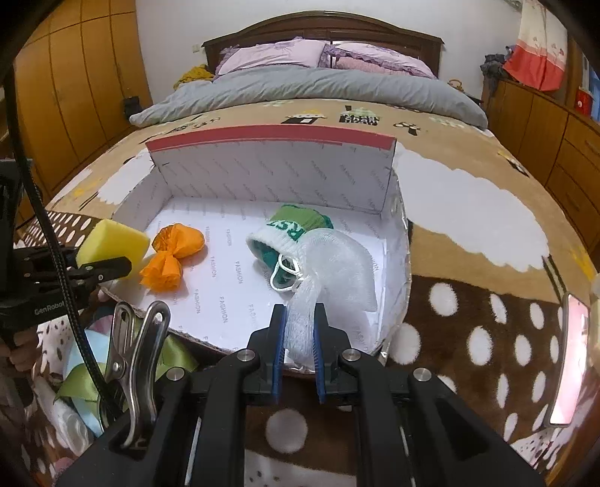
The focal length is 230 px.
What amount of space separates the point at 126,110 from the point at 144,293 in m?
2.598

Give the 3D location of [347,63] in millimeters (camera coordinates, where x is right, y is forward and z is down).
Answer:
(270, 989, -1094)

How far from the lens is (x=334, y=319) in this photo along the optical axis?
13.8 cm

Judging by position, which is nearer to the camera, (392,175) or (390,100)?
(392,175)

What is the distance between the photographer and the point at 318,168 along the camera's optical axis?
0.194 meters

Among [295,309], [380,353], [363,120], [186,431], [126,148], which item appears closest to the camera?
[186,431]

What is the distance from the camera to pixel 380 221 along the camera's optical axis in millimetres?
213

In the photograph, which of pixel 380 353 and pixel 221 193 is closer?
pixel 380 353

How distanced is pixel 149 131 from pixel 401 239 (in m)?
1.095

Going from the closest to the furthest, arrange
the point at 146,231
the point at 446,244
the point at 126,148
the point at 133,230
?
the point at 133,230 → the point at 446,244 → the point at 146,231 → the point at 126,148

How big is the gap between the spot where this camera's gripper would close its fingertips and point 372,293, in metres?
0.045

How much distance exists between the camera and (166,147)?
213 mm

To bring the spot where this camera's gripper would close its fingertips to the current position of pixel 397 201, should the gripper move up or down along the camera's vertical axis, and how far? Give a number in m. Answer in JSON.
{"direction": "up", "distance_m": 0.075}

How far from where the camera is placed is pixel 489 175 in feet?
1.015

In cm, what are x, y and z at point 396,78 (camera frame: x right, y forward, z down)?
(36.6, 64.2, -66.7)

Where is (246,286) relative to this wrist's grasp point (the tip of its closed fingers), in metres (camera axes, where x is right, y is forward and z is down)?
(-0.045, 0.052, -0.009)

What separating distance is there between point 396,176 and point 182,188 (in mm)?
250

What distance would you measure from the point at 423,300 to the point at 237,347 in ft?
0.469

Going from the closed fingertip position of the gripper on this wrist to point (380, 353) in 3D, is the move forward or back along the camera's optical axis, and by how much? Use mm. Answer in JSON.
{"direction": "back", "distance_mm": 34}

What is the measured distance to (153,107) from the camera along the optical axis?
85.1 cm

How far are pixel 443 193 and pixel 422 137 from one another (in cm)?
25.6

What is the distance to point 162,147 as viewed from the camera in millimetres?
213

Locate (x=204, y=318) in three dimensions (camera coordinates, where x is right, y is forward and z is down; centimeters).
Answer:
(-7.5, 16.5, 5.2)

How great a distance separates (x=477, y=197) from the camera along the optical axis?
256 mm

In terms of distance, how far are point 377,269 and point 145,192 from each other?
27.7cm

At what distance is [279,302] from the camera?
16.9 cm

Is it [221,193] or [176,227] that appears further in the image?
[221,193]
